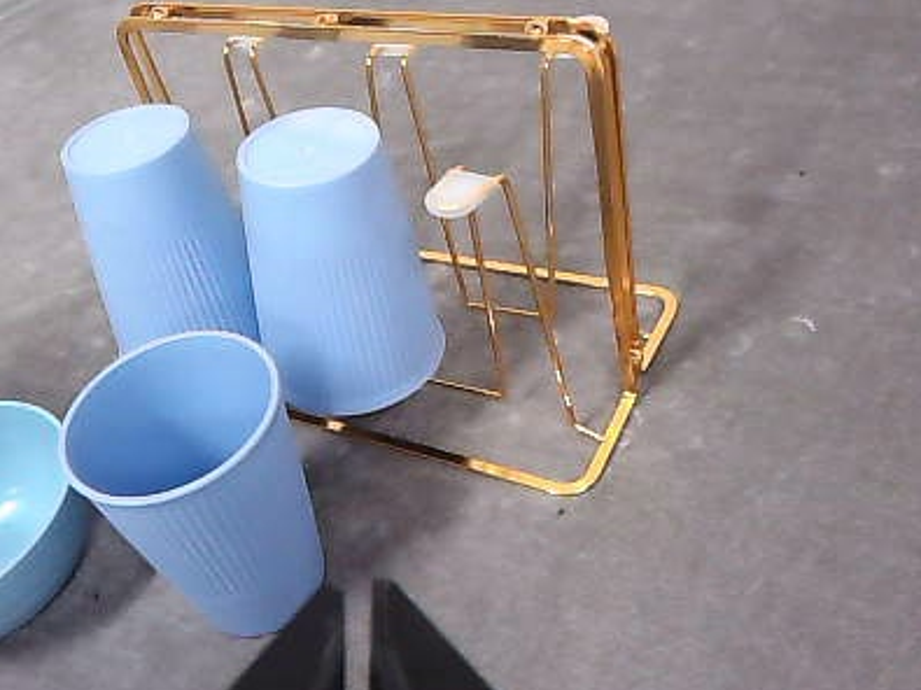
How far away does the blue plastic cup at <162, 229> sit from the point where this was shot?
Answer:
17.3 inches.
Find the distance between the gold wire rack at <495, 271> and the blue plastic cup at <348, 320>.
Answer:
6.1 inches.
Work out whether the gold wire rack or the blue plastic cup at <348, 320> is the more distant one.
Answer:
The gold wire rack.
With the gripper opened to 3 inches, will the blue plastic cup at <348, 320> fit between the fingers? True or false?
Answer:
True.
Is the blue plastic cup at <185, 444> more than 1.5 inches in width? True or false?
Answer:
True.
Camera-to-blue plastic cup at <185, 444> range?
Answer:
16.6 inches.
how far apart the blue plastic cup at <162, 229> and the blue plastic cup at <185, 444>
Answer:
3.6 inches.
